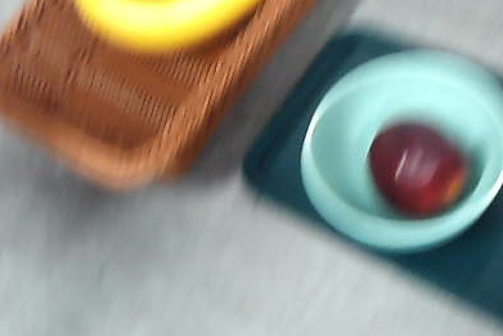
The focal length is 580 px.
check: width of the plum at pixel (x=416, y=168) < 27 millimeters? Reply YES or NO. NO.
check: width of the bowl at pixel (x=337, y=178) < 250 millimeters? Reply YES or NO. YES.
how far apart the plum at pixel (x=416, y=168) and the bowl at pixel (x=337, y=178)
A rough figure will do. 5 centimeters.
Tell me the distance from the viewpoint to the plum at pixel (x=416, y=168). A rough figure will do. 34 centimeters.
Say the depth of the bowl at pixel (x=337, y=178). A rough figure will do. 36 centimeters.
